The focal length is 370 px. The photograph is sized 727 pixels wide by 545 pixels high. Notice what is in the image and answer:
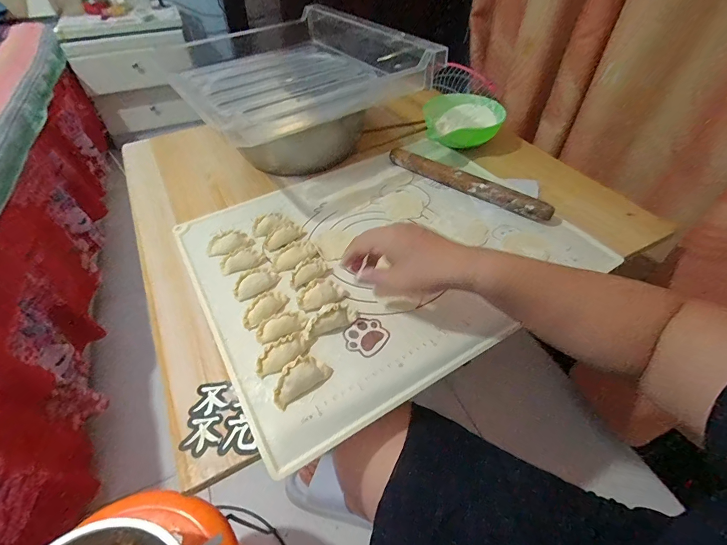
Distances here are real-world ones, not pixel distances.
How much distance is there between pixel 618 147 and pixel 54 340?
1289 millimetres

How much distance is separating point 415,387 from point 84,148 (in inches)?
59.20

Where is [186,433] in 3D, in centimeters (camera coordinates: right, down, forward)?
(-17.0, 15.4, 35.4)

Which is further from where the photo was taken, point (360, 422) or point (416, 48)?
point (416, 48)

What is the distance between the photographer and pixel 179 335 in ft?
1.402

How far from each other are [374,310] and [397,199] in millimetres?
231

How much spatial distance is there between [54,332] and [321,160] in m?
0.693

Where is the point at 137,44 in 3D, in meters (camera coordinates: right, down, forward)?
(-0.932, -0.937, 1.502)

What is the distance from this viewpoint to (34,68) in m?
1.221

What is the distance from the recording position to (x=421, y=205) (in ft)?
1.923

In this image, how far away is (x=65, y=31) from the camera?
1.388 metres

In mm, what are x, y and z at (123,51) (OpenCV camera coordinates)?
(-983, -905, 1495)

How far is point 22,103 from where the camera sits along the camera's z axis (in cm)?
103.1

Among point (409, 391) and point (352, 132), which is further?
point (352, 132)

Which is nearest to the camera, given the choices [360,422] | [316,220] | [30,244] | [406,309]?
[360,422]

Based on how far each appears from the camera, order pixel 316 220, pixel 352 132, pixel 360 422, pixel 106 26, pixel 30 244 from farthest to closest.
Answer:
pixel 106 26, pixel 30 244, pixel 352 132, pixel 316 220, pixel 360 422

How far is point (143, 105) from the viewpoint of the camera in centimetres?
161.1

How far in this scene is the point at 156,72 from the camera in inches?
61.84

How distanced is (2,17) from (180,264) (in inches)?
67.99

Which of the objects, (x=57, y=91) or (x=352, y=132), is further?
(x=57, y=91)

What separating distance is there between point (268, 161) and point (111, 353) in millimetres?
696

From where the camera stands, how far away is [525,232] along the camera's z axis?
53.7 centimetres

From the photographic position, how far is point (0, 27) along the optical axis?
4.466ft
